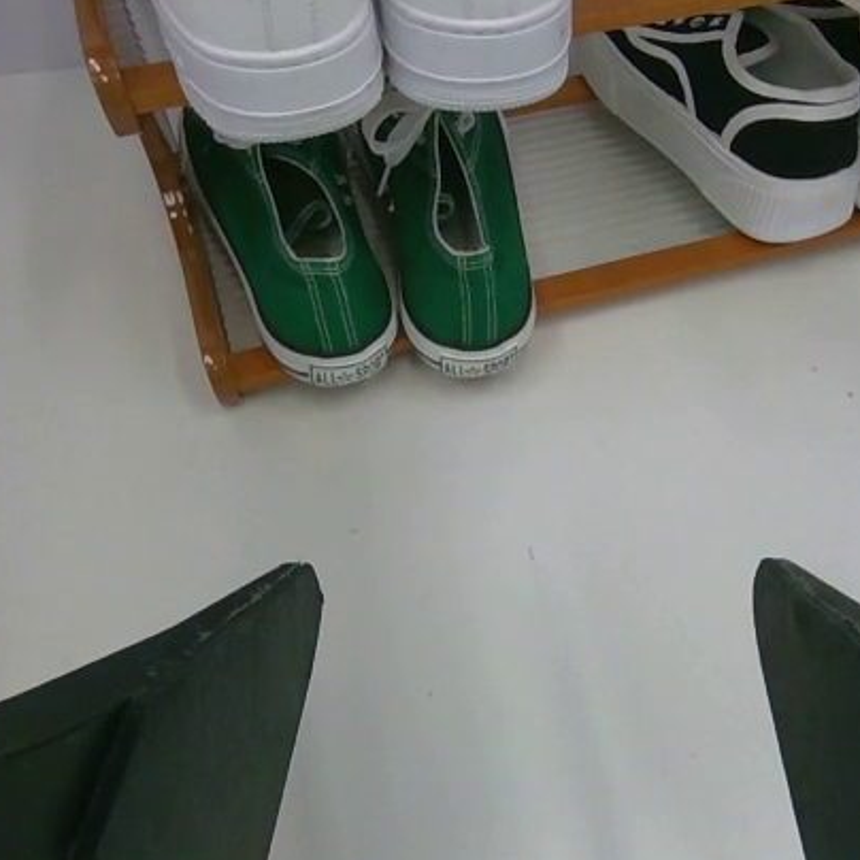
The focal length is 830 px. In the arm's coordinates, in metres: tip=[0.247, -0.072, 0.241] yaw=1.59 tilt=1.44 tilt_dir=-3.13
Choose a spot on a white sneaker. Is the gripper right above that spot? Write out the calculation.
White sneaker: at (273, 43)
Where the gripper would land: (514, 823)
Error right in the image ≈ -0.087 m
Error up in the image ≈ 0.206 m
Image right, in the arm's axes = (cos(yaw), sin(yaw)) = (cos(1.59), sin(1.59)) = (-0.019, 1.000)
Image up, in the arm's axes = (-sin(yaw), cos(yaw)) = (-1.000, -0.019)
Move = error right · image right + error up · image up = -0.087 · (-0.019, 1.000) + 0.206 · (-1.000, -0.019) = (-0.204, -0.091) m
New position = tip + move = (0.247, -0.072) + (-0.204, -0.091) = (0.043, -0.163) m
Distance to move = √((-0.204)² + (-0.091)²) = 0.223 m
Lined up (within 0.02 m)? 0.223 ≥ 0.02, so no
